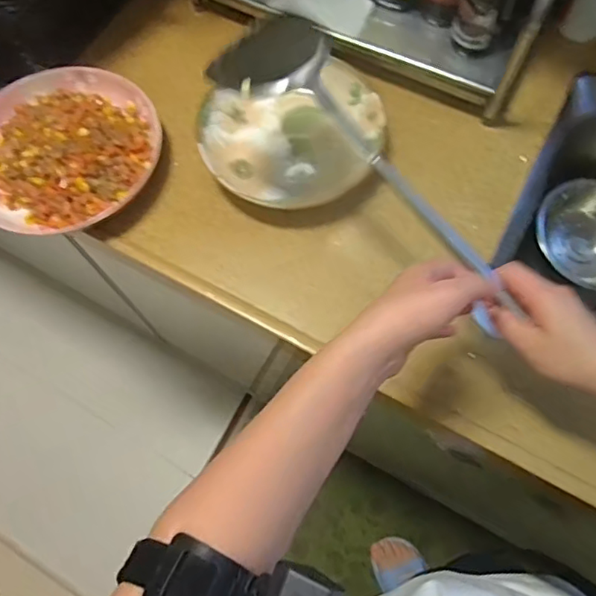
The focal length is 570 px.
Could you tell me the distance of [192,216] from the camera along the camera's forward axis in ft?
1.98

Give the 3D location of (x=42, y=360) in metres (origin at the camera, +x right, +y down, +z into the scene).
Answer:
(-0.670, 0.162, 1.498)

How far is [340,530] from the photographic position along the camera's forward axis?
1.26m

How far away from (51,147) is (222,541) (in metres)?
0.47

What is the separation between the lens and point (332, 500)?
4.160 ft

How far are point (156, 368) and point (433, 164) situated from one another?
115.5 cm

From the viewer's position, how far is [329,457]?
1.089 feet

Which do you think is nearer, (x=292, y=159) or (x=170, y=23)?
(x=292, y=159)

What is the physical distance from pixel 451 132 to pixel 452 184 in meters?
0.07

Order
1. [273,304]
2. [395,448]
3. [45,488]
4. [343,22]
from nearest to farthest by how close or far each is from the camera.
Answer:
[273,304]
[343,22]
[395,448]
[45,488]

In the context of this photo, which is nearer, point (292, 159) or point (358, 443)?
point (292, 159)

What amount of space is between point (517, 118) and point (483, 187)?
9.8 cm

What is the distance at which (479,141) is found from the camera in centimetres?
62.3

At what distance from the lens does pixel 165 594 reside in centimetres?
26.9

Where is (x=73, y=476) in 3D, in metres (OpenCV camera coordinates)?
(-0.558, 0.439, 1.443)

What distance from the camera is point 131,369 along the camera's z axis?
1565mm

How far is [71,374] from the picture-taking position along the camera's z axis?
59.64 inches

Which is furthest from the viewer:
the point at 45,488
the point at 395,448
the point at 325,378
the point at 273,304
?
the point at 45,488

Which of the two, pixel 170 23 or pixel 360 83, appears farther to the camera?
pixel 170 23

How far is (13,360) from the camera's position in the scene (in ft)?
4.83

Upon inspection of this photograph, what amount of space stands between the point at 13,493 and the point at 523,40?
141.4 cm

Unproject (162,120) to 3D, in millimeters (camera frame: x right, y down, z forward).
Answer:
(-157, -206, 643)
